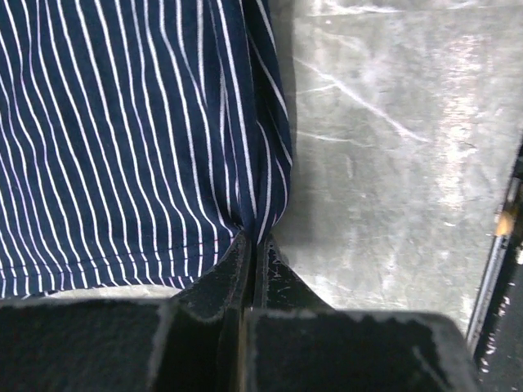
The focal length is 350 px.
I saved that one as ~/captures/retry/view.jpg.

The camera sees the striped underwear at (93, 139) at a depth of 14.5 cm.
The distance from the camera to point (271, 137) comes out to 12.8 cm.
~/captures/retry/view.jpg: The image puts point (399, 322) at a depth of 3.2 cm.
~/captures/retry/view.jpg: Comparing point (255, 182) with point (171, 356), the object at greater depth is point (255, 182).
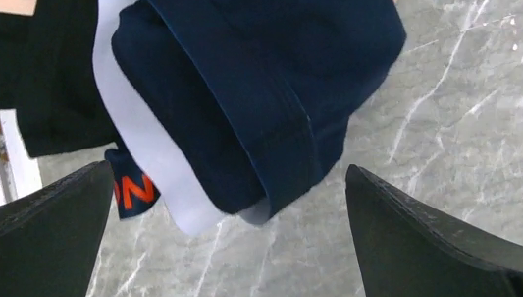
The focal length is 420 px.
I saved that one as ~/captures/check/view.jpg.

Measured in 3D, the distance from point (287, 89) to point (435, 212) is 9.0 cm.
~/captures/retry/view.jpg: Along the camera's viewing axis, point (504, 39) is 10.2 cm out.
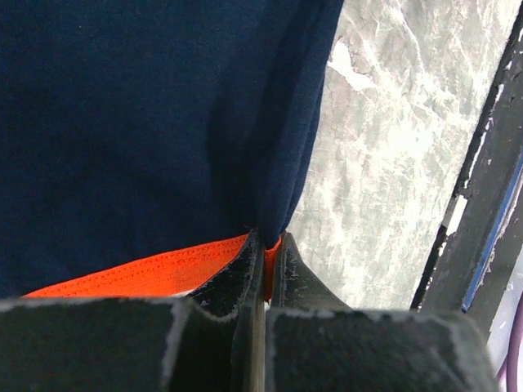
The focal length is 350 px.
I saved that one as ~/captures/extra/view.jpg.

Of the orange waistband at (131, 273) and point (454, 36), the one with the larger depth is point (454, 36).
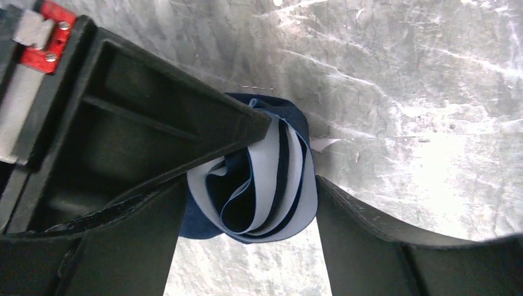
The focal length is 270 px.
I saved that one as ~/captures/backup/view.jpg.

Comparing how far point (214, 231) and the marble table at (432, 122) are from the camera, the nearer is the marble table at (432, 122).
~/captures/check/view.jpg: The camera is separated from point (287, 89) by 17.9 cm.
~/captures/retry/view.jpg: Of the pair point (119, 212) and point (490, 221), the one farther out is point (119, 212).
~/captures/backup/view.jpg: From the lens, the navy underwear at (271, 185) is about 13.5 cm away.
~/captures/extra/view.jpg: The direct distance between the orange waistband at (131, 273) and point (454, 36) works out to 21.7 cm.
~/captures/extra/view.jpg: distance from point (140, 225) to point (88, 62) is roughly 6.3 cm
